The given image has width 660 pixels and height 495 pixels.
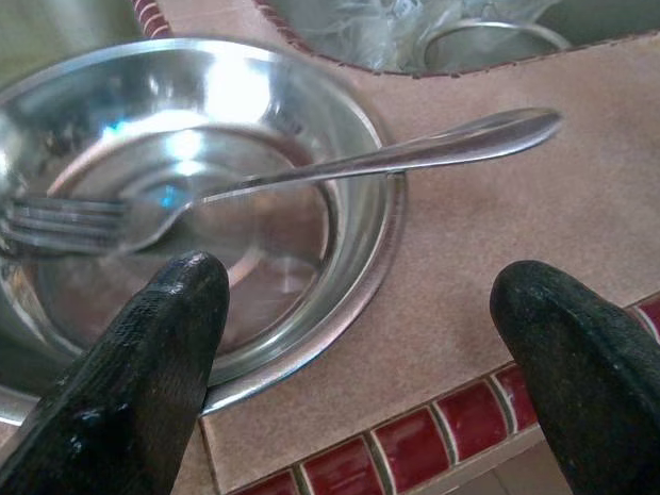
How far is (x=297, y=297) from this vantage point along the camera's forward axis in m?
0.14

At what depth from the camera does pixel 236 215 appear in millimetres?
166

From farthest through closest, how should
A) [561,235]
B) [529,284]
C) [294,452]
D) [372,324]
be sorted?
[561,235], [372,324], [294,452], [529,284]

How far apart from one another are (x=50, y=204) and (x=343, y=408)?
0.13m

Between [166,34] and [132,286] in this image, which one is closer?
[132,286]

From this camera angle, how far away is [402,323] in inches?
5.34

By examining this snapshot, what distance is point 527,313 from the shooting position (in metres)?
0.09

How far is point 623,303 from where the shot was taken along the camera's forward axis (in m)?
0.14

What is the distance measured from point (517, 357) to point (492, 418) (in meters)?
0.04

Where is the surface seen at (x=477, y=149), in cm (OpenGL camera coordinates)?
(4.3, 2.8, -12.4)

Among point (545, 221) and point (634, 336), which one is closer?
point (634, 336)

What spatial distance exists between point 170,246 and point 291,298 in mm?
50

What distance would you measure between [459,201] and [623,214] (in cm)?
6.3

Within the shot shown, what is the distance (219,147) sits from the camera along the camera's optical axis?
0.18 meters

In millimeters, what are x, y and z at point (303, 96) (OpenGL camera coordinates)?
(-10, 59, -168)

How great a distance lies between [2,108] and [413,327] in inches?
6.04

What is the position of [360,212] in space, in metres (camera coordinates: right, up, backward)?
(0.011, 0.012, -0.149)

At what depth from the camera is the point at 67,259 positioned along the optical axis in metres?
0.15

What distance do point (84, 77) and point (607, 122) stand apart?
229 mm

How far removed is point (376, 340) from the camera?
13.2cm

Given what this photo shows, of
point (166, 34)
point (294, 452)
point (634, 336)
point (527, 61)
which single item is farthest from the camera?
point (166, 34)

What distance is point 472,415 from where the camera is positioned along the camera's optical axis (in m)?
0.12

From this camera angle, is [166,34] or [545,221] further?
[166,34]
